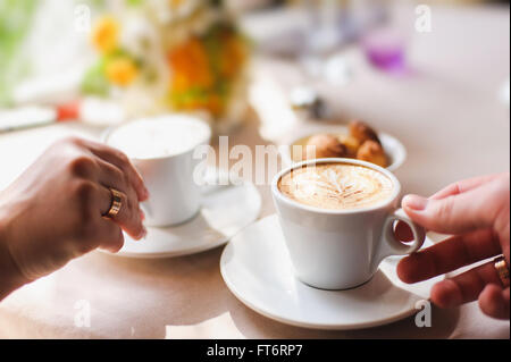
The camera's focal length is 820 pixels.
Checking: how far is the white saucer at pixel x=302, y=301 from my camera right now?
Approximately 56.8 centimeters.
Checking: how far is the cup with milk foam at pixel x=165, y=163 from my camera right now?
Approximately 65.6 centimeters.
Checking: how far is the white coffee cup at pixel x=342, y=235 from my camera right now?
Approximately 55.7 centimeters.
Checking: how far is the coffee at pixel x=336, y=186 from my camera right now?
Approximately 59.2 centimeters.
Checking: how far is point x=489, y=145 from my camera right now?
Approximately 80.3 centimeters.
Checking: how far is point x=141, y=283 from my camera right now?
Approximately 62.2 centimeters.
